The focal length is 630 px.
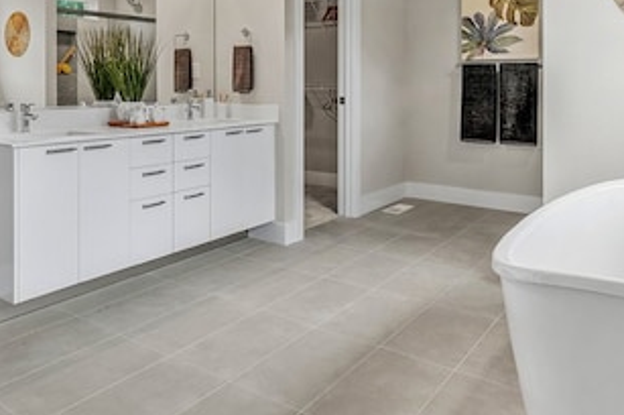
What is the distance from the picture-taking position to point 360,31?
17.4 feet

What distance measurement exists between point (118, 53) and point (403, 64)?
318 cm

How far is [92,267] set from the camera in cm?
304

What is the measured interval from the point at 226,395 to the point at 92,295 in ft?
4.31

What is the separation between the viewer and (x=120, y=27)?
383 cm

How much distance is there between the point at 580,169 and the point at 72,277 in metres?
2.62

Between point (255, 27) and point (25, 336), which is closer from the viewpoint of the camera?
point (25, 336)

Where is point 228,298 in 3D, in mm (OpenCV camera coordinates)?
(-453, 476, 3310)

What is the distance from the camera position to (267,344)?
2.72 m

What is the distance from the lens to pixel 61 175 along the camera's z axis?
2.80m

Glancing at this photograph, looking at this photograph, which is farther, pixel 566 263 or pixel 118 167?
pixel 118 167

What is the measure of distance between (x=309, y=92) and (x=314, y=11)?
864mm

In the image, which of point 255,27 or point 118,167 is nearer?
point 118,167

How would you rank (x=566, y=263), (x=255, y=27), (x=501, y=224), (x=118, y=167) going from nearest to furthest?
(x=566, y=263) → (x=118, y=167) → (x=255, y=27) → (x=501, y=224)

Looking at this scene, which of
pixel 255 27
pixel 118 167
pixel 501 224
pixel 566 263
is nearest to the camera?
pixel 566 263

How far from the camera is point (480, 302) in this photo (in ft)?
11.1

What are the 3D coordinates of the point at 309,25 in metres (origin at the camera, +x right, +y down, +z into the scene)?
(-0.04, -1.93, 6.59)

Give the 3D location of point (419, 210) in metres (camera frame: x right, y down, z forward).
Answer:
(0.93, 0.02, 5.74)

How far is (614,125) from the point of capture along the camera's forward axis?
3.29m

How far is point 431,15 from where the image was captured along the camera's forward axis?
238 inches

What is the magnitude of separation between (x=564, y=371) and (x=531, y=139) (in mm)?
4339

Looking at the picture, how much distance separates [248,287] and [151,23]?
191cm

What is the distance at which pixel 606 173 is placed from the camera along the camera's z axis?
335 centimetres
